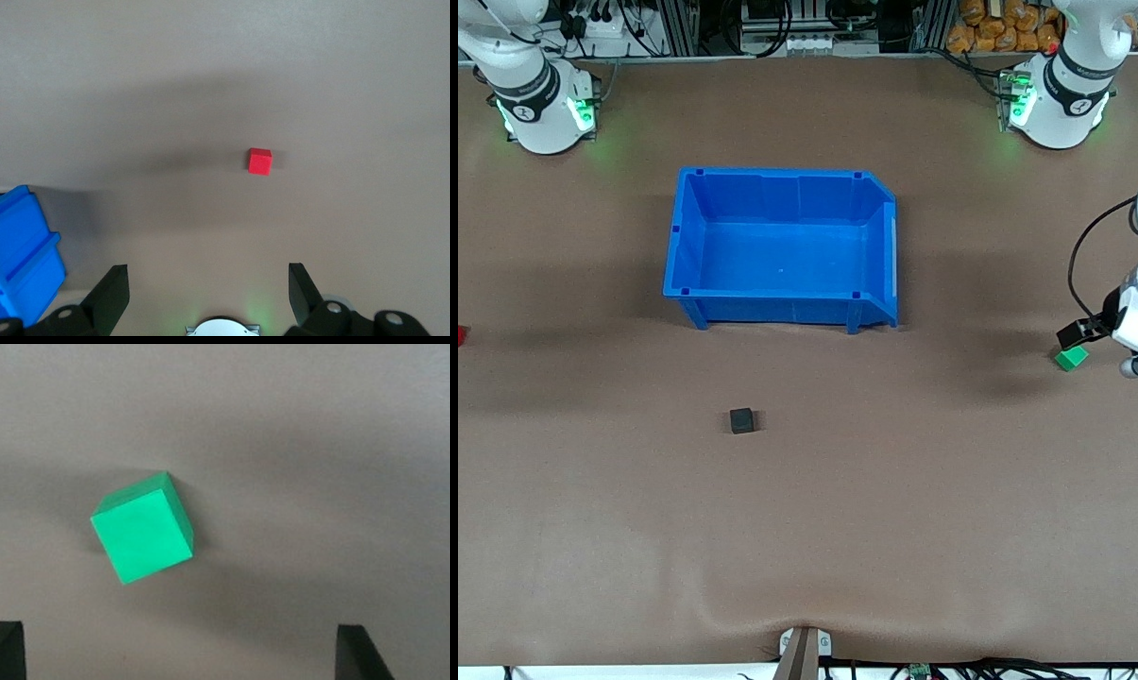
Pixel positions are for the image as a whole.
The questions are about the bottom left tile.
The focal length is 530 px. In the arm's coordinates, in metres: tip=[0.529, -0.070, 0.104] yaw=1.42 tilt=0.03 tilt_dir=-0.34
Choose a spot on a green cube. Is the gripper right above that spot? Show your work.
Green cube: pixel (144, 529)
Spot straight below the gripper: (195, 559)
Gap right in the picture ≈ -0.018 m
Gap up in the picture ≈ 0.027 m
Picture right, in the arm's axes = (cos(yaw), sin(yaw)) = (cos(1.42), sin(1.42)) = (0.150, 0.989)
Picture up, in the arm's axes = (-sin(yaw), cos(yaw)) = (-0.989, 0.150)
Move = gap right × picture right + gap up × picture up = -0.018 × (0.150, 0.989) + 0.027 × (-0.989, 0.150) = (-0.029, -0.014) m
Target = tip + move = (0.529, -0.070) + (-0.029, -0.014) = (0.500, -0.084) m
Distance to move = √((-0.029)² + (-0.014)²) = 0.032 m
Lined up (within 0.02 m)? 0.032 ≥ 0.02, so no
